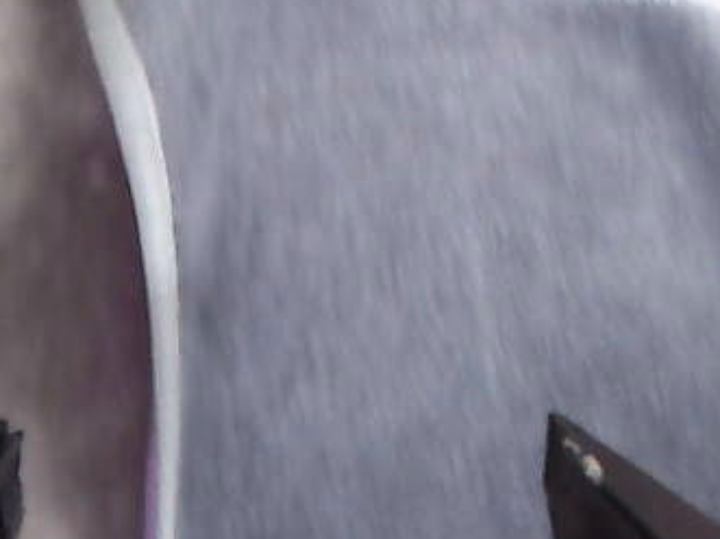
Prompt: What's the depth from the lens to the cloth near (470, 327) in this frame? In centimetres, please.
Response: Its depth is about 21 centimetres.

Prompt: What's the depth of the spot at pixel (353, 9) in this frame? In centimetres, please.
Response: Its depth is about 20 centimetres.

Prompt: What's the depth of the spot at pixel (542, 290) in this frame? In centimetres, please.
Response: Its depth is about 23 centimetres.

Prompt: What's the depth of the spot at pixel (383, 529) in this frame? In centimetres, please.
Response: Its depth is about 19 centimetres.

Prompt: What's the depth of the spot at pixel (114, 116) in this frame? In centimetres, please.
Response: Its depth is about 16 centimetres.

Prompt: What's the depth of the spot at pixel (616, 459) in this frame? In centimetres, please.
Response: Its depth is about 12 centimetres.

